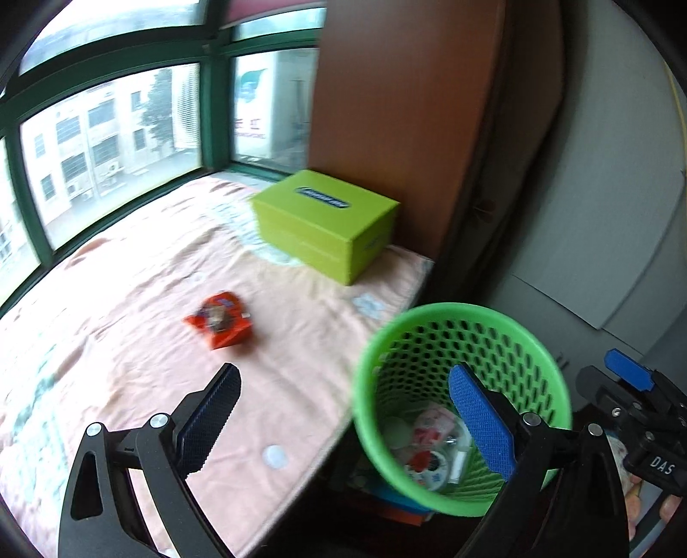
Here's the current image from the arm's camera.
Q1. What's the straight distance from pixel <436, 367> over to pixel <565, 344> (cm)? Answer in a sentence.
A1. Pixel <565, 344> lies at a distance from pixel <436, 367> of about 59.2 cm.

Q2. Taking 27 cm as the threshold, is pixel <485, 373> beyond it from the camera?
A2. Yes.

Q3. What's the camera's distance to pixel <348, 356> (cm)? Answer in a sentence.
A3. The depth of pixel <348, 356> is 31.2 cm.

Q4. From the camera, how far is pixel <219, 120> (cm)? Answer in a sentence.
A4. The camera sees pixel <219, 120> at a depth of 64.2 cm.

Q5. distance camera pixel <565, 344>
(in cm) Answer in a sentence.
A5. The distance between the lens and pixel <565, 344> is 60.4 cm.

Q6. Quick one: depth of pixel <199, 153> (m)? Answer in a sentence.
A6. Looking through the camera, pixel <199, 153> is about 0.689 m away.

